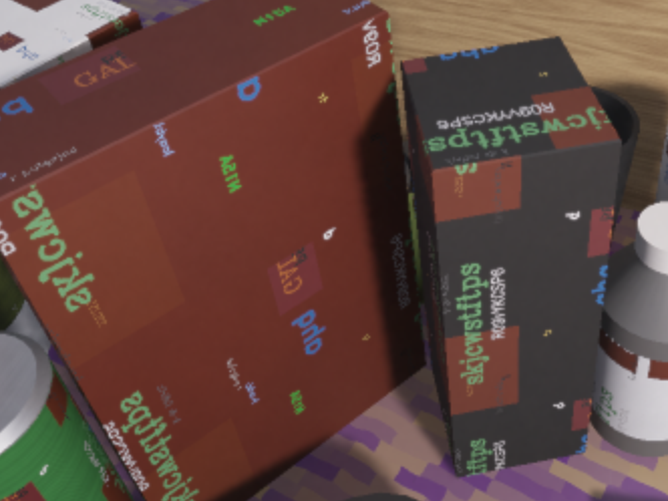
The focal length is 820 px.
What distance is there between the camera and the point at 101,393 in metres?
0.319

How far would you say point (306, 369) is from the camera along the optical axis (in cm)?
38.9

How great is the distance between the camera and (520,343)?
0.337m

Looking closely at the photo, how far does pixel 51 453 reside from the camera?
0.338 meters

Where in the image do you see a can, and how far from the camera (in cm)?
[7, 469], 32.3 cm

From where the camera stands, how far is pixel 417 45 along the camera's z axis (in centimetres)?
50.8

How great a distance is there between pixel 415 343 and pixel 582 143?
0.194 meters

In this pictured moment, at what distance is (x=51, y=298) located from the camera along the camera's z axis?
0.922 feet

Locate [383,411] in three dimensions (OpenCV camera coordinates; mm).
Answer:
(27, 84, 441)

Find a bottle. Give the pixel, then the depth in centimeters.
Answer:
[660,332], 33.6 centimeters

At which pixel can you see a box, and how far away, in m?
(210, 232), 0.307 m

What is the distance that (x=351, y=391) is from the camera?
16.65 inches

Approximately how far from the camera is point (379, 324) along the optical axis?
40.7 centimetres

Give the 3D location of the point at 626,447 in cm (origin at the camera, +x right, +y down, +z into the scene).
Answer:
(14.4, 9.6, 40.0)
